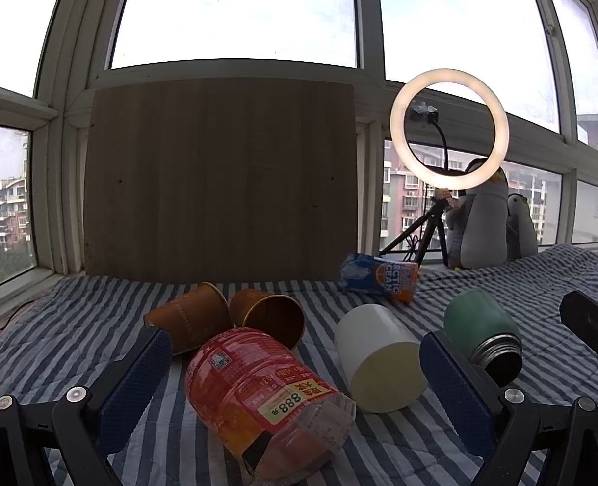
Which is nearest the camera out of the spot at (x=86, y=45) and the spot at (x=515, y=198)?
the spot at (x=86, y=45)

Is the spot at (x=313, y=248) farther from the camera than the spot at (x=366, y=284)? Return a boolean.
true

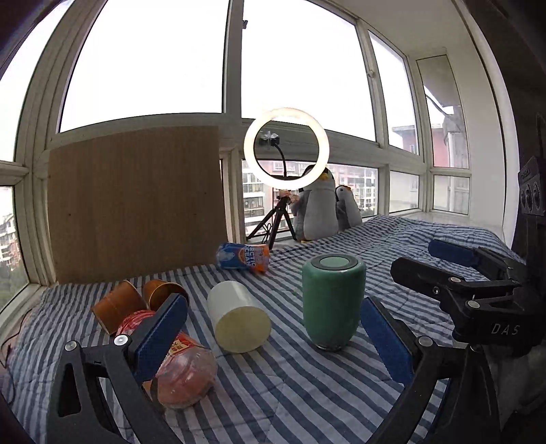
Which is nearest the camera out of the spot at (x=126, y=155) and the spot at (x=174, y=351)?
the spot at (x=174, y=351)

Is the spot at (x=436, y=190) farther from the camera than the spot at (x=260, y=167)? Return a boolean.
true

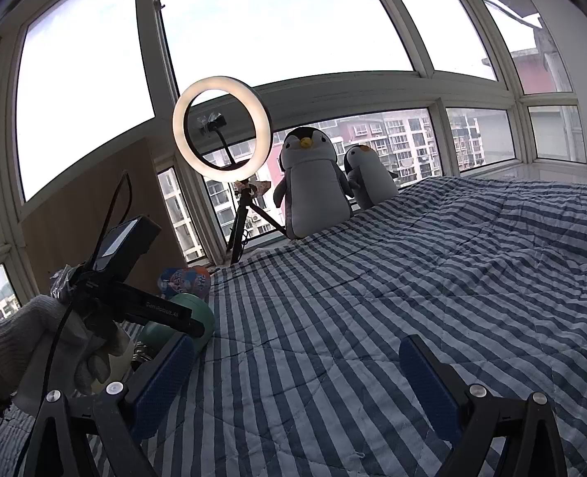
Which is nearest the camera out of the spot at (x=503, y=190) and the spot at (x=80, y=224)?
the spot at (x=503, y=190)

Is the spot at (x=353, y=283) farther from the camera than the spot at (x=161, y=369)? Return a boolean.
true

